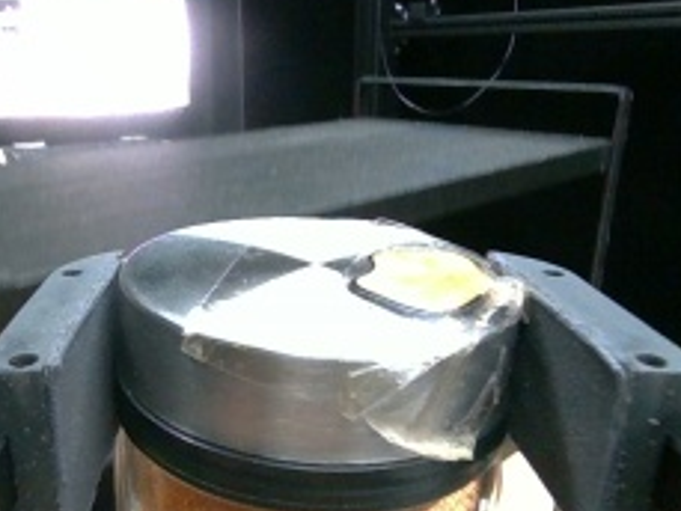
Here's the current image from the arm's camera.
how far away is the spot at pixel (667,262) from the spot at pixel (168,78)
Options: 3.37 m | 2.26 m | 1.52 m | 5.02 m
1.52 m
how far away is the spot at pixel (286,497) from the spot at pixel (105,10)
Options: 1.10 m | 2.10 m
2.10 m
how far away is the spot at pixel (132,129) from the spot at pixel (611,426)
Options: 0.64 m | 0.98 m | 2.28 m | 1.50 m
2.28 m
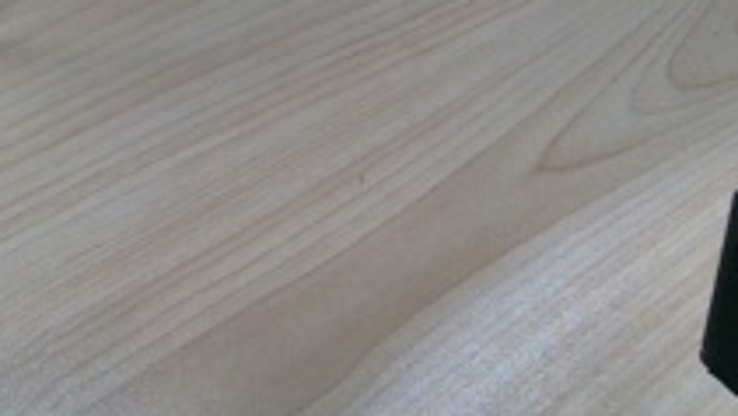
how far away is the spot at pixel (491,33) from the spot at pixel (694,173)
Options: 0.09 m | 0.13 m | 0.33 m | 0.21 m
0.09 m
how far away is the spot at pixel (190,68) from the spot at pixel (190,281)
Options: 0.14 m | 0.09 m | 0.07 m | 0.05 m
0.09 m
how far away is the spot at pixel (722,71) from the spot at pixel (662,340)
Options: 0.12 m | 0.08 m
0.12 m
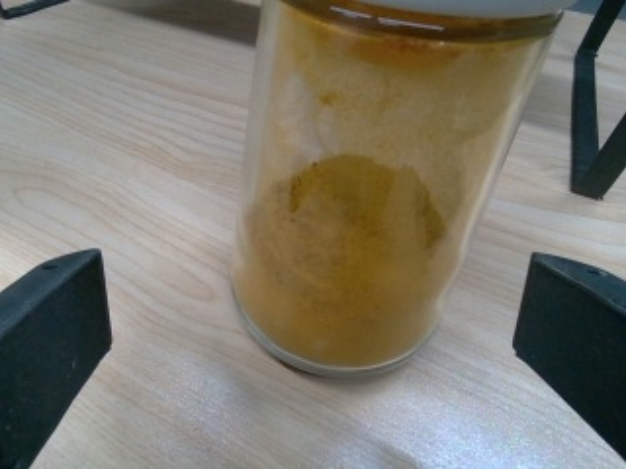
how far away is the spot at pixel (135,206) from the spot at pixel (20,36)
Options: 0.30 m | 0.15 m
0.15 m
how far away is the spot at pixel (290,251) from the spot at pixel (126,38)
Options: 0.19 m | 0.14 m
0.19 m
how far away is the spot at pixel (214,428) from the spot at pixel (71,202)
Options: 0.05 m | 0.08 m
0.08 m
